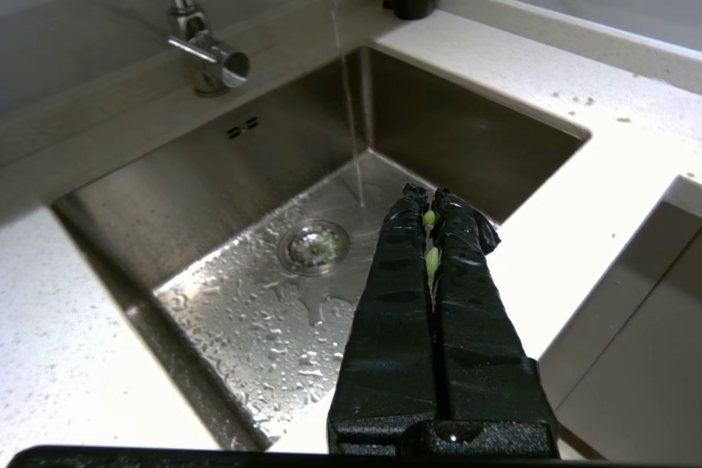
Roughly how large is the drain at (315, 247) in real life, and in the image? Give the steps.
Real size ≈ 11.1 cm
Edges: (278, 247), (348, 247)
Apparent size = 348 − 278 = 70 px
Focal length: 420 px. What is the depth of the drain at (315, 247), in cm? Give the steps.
Depth = focal length × real size ÷ apparent size = 420 × 11.1 ÷ 70 = 66.6 cm
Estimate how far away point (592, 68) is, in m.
0.59
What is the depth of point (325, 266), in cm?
64.7
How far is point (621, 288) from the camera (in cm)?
61.1
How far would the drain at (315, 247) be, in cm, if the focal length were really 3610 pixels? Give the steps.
Depth = focal length × real size ÷ apparent size = 3610 × 11.1 ÷ 70 = 572.4 cm
